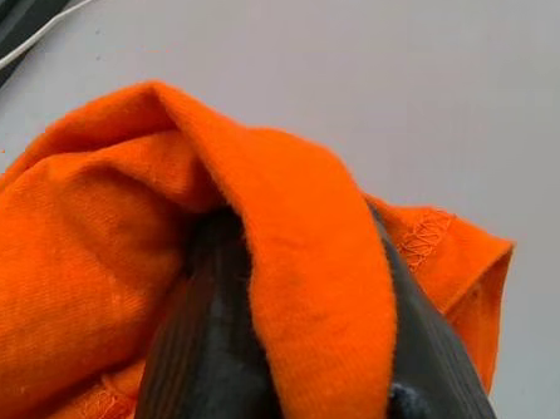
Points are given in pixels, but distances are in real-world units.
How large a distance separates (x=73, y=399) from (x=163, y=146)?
0.149 ft

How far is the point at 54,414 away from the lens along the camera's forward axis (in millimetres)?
84

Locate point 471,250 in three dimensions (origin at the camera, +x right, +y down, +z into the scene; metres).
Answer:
(0.036, 0.008, 0.099)

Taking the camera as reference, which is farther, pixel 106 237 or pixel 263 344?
pixel 106 237

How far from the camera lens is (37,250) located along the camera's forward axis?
0.266ft

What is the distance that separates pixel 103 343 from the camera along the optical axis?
0.083 meters

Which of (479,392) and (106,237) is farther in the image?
(106,237)

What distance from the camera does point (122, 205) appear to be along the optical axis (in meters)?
0.081

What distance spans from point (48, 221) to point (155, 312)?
2.3 centimetres

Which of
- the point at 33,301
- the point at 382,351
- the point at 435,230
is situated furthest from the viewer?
the point at 435,230

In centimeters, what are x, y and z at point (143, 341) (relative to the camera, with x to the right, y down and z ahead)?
(-2.4, 2.3, 8.8)

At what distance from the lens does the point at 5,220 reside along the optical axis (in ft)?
0.273

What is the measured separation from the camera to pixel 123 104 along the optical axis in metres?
0.085

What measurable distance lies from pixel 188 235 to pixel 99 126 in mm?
25

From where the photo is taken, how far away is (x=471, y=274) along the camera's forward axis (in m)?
0.096

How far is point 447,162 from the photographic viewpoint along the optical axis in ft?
2.053

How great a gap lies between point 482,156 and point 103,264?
614 millimetres

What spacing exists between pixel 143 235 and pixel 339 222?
0.036 metres

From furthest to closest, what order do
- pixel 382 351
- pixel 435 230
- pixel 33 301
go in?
1. pixel 435 230
2. pixel 33 301
3. pixel 382 351

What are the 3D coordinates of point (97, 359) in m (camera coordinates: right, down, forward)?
(-0.030, 0.025, 0.084)

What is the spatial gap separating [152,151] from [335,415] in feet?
0.155

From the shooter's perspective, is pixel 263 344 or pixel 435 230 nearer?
pixel 263 344

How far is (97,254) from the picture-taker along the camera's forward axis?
83 millimetres
